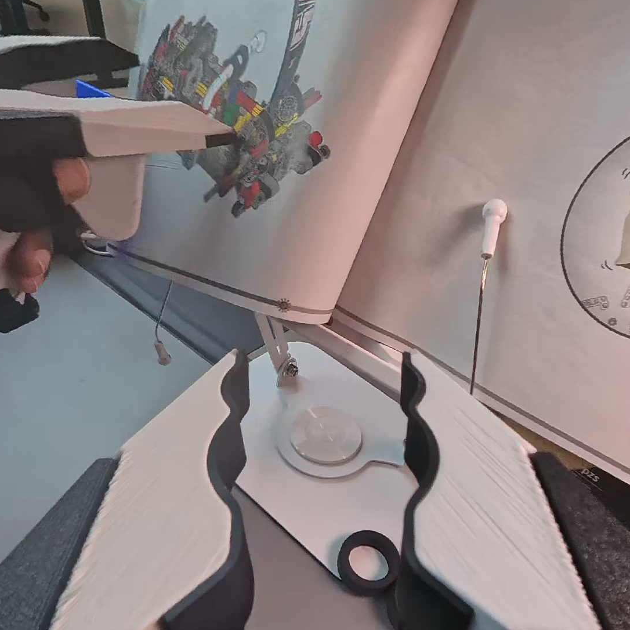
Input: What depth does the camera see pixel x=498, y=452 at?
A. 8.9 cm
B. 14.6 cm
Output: A.
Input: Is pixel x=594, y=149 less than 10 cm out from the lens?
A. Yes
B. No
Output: B.
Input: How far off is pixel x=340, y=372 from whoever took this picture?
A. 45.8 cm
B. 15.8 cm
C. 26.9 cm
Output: A.
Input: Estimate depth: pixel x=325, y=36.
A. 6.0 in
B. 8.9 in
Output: B.
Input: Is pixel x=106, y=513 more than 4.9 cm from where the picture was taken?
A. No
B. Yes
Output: B.
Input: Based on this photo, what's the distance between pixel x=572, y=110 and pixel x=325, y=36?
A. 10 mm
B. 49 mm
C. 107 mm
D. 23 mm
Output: C.
